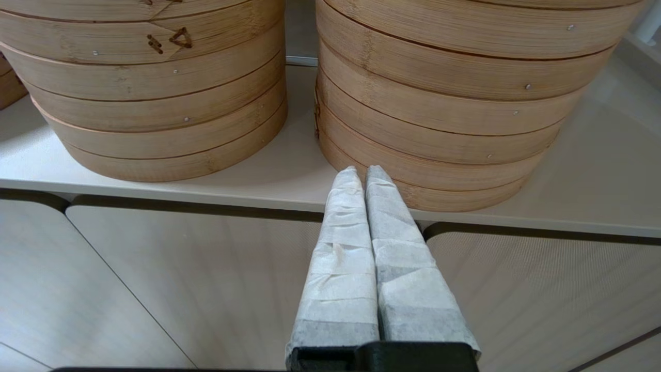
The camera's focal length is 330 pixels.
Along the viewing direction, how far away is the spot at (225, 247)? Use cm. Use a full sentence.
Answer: The depth of the spot at (225, 247) is 39.1 cm.
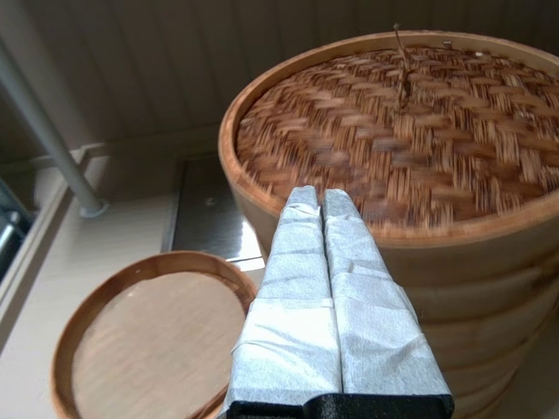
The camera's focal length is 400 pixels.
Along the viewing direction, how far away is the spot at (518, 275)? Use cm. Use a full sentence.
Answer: The depth of the spot at (518, 275) is 21.7 cm.
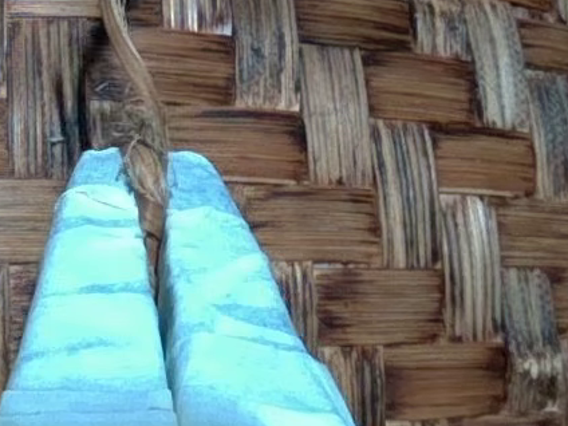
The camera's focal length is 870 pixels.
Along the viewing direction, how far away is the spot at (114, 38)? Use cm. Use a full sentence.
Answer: The depth of the spot at (114, 38) is 14.2 cm.
